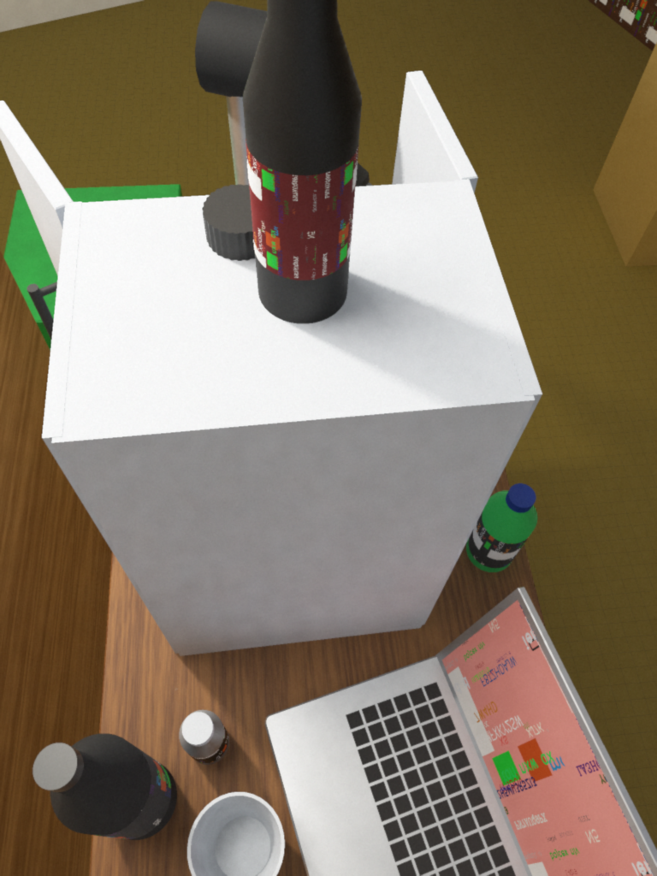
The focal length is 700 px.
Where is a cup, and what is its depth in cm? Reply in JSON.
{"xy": [236, 838], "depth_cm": 72.4}
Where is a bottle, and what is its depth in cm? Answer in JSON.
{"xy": [204, 736], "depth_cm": 68.6}
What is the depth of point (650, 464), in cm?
196.4
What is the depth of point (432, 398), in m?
0.43
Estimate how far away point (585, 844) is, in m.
0.62
